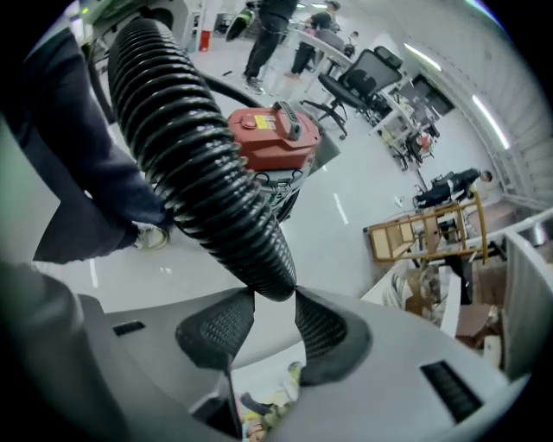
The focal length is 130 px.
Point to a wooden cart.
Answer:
(432, 232)

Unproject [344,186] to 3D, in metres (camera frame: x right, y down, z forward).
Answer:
(0.564, -0.316, 0.983)

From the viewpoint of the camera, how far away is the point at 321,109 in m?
1.133

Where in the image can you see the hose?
[194, 159]

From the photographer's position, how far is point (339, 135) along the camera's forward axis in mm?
1271

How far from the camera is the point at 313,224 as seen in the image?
765 mm

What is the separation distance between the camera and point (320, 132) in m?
0.422

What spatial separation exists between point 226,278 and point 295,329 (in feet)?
1.412

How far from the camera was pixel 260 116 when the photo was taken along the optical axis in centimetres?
28.8

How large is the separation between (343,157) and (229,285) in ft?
4.619

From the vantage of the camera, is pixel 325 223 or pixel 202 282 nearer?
pixel 202 282

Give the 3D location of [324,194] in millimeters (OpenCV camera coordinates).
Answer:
(339, -208, 870)

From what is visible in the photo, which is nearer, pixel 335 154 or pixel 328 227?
pixel 335 154

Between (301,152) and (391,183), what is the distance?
6.454ft

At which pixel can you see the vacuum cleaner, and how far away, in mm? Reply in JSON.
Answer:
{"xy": [271, 131], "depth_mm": 283}

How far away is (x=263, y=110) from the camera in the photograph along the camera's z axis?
30.1 cm

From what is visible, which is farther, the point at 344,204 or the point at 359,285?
the point at 344,204

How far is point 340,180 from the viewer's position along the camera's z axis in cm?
98.7

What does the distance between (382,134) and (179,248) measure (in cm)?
380.2

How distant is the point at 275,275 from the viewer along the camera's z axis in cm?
9.4
